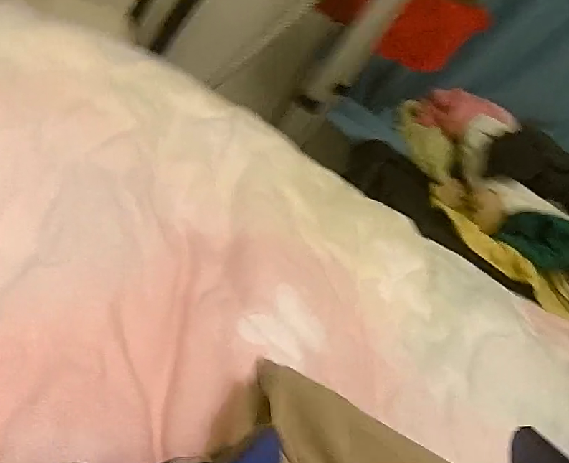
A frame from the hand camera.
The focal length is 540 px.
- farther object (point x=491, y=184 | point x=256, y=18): Point x=256, y=18.
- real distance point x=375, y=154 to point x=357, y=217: 69.9 cm.
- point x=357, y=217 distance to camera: 45.2 cm.
